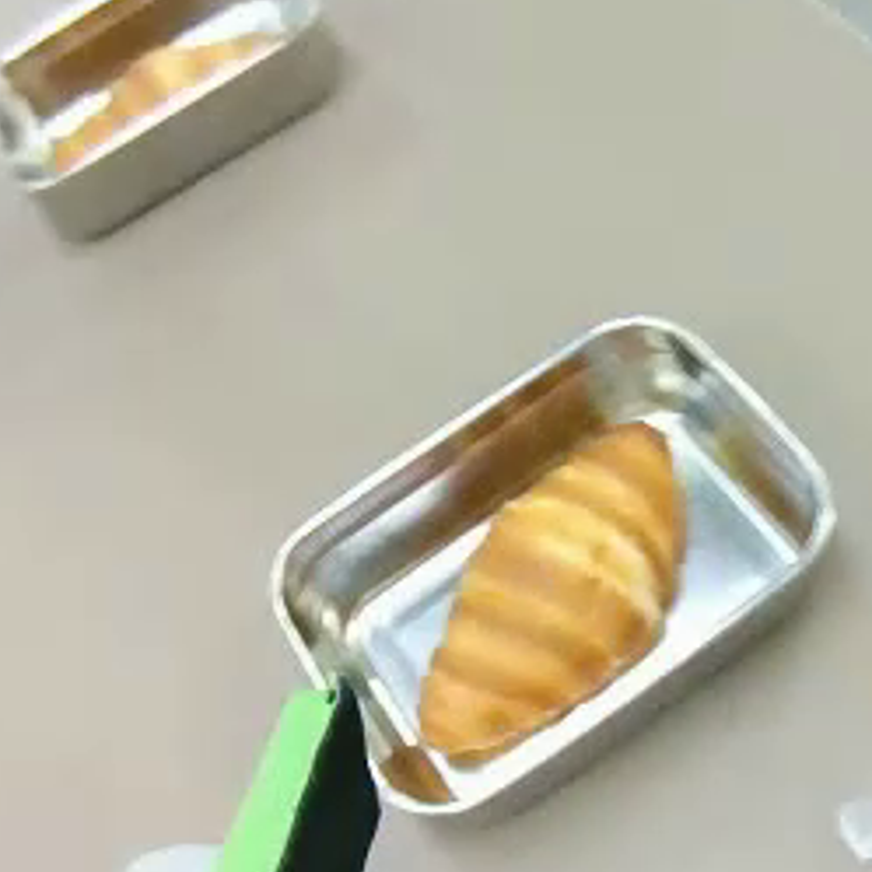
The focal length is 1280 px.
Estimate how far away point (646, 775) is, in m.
0.432
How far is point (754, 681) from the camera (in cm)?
44.0
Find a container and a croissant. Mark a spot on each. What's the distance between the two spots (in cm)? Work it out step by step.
Container: at (372, 572), depth ≈ 47.5 cm
Croissant: at (565, 597), depth ≈ 41.0 cm
Gap across the image ≈ 7.5 cm
Depth gap = 47.5 - 41.0 = 6.5 cm
Distance = √(gap across the image² + depth gap²) = √(7.5² + 6.5²) = 9.9 cm
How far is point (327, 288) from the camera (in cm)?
60.5
